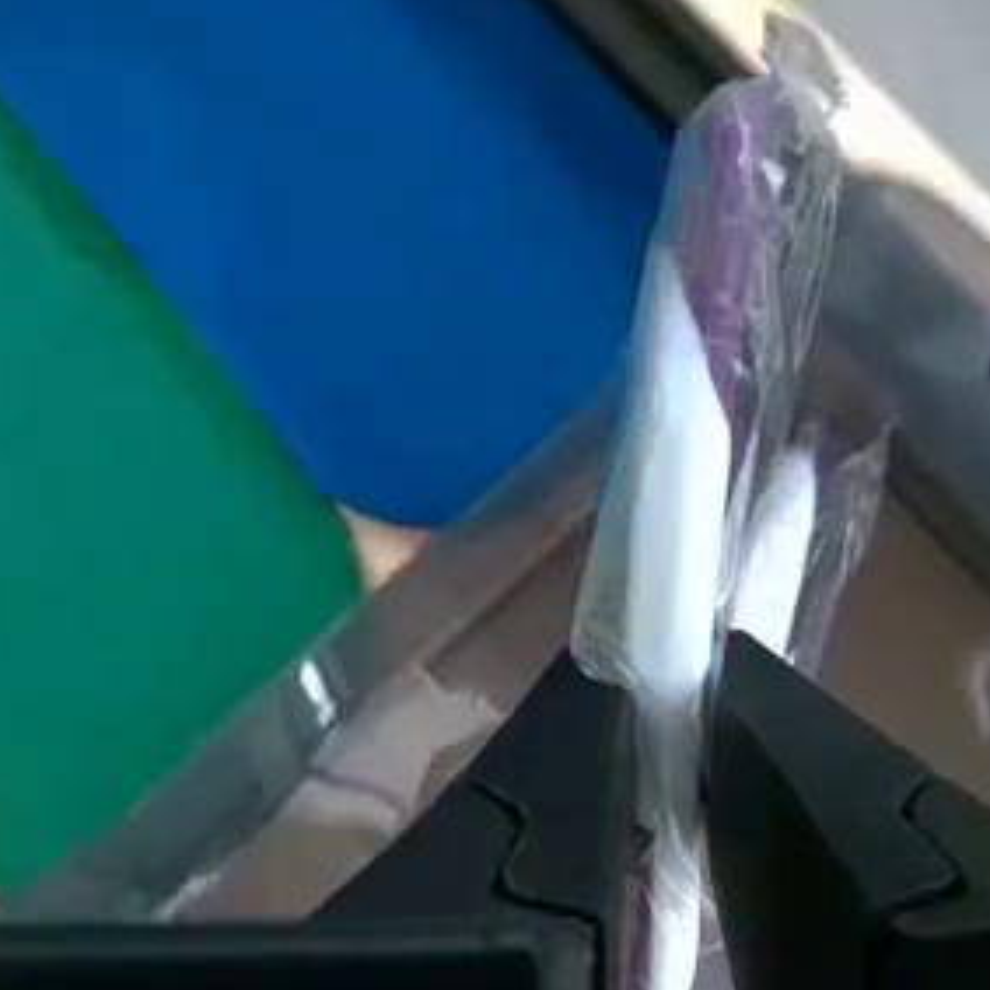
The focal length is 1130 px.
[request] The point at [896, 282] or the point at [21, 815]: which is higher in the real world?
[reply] The point at [896, 282]
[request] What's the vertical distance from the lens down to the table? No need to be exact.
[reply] About 22 cm
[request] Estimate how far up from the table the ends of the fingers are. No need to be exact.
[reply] About 11 cm
